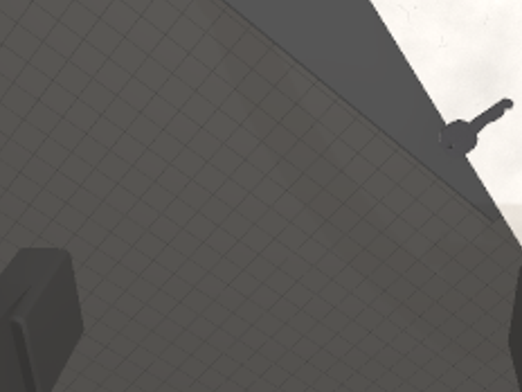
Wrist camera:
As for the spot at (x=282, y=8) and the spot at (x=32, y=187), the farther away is the spot at (x=32, y=187).
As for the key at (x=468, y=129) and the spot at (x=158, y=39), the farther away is the spot at (x=158, y=39).
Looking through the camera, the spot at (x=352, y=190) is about 4.9 feet away.
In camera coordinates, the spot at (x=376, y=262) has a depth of 5.1 feet.
